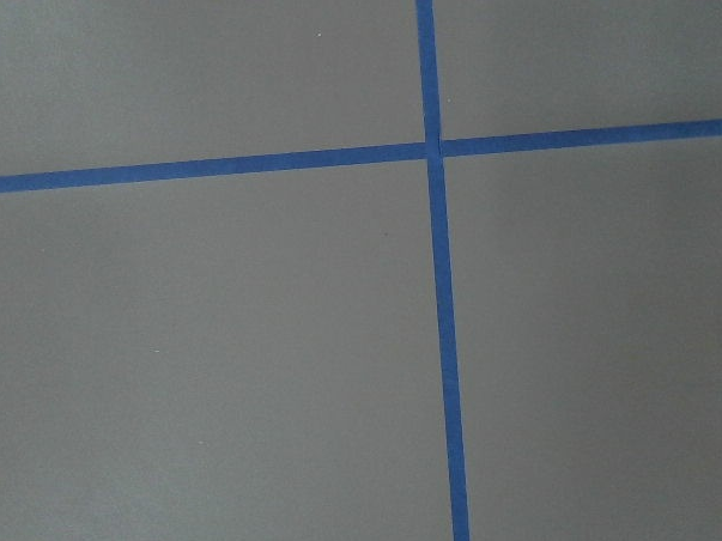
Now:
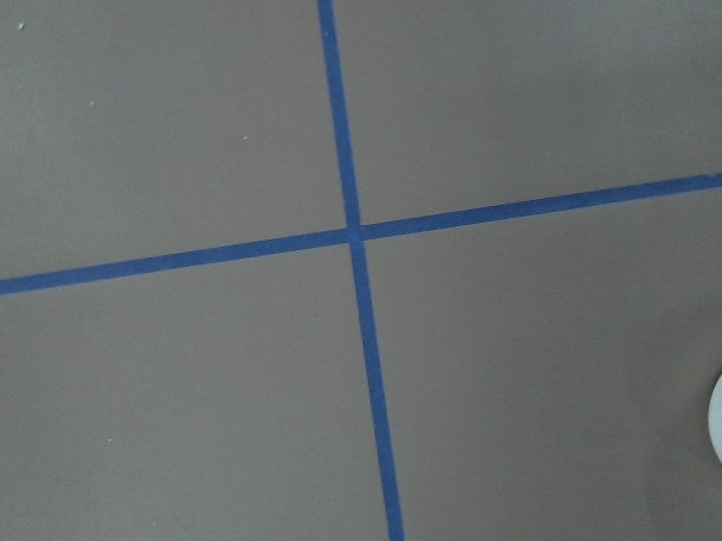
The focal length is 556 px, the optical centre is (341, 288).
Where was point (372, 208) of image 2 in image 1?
[455, 123]
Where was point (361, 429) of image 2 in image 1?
[425, 359]
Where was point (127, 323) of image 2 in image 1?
[183, 229]
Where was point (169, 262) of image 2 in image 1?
[232, 167]
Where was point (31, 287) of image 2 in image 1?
[83, 184]
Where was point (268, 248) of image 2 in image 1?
[340, 158]
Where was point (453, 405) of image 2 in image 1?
[525, 340]
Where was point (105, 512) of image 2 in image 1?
[149, 427]
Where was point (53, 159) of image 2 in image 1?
[113, 46]
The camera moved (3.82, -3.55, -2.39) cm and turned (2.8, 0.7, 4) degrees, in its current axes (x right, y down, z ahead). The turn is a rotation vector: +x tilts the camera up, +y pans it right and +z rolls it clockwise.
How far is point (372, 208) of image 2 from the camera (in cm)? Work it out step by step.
Match in image 1: (455, 123)
Lens distortion: small
Corrected for the turn = (455, 123) rotated by (-2.8, -0.7, -4) degrees = (436, 145)
Shift in x = 436 - 372 = 64 px
Pixels from centre = 436 - 341 = 95 px
Depth = (focal length * move right - pixels from centre * move ahead) / shift = (556 * 3.82 - 95 * (-2.39)) / 64 = (2123.92 - (-227.05)) / 64 = 2350.97 / 64 = 36.7 cm
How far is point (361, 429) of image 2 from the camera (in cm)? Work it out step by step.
Match in image 1: (425, 359)
Lens distortion: small
Corrected for the turn = (425, 359) rotated by (-2.8, -0.7, -4) degrees = (424, 381)
Shift in x = 424 - 361 = 63 px
Pixels from centre = 424 - 341 = 83 px
Depth = (focal length * move right - pixels from centre * move ahead) / shift = (556 * 3.82 - 83 * (-2.39)) / 63 = (2123.92 - (-198.37)) / 63 = 2322.29 / 63 = 36.9 cm
